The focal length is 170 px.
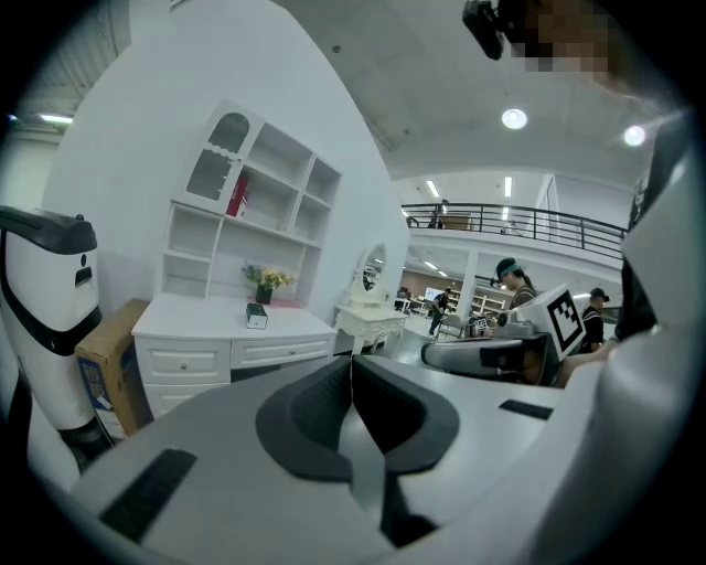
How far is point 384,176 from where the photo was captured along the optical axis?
200.8cm

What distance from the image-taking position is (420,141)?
156.32 inches

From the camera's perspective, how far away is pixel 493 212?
342.9cm

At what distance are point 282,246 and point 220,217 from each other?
56.9 centimetres

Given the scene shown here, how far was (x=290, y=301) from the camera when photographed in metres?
1.346

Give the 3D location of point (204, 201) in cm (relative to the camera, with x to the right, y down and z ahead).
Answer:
(-75.3, -39.3, 64.3)

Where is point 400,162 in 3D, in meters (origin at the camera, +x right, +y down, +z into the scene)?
(1.601, -3.750, 4.675)

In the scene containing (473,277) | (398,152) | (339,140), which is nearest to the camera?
(339,140)

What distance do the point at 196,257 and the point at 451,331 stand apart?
14.903 feet

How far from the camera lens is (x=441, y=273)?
229.81 inches

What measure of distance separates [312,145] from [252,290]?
4.328ft

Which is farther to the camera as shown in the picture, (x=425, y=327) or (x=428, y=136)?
(x=425, y=327)

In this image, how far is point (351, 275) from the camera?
1904mm

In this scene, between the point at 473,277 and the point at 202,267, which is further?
the point at 473,277

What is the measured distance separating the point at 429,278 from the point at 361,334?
5538 mm

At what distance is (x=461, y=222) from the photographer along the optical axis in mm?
4084

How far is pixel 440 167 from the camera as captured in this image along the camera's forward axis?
13.663 ft

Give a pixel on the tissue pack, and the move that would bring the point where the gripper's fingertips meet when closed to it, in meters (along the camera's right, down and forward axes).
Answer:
[256, 317], offset (-0.466, 0.137, 0.618)
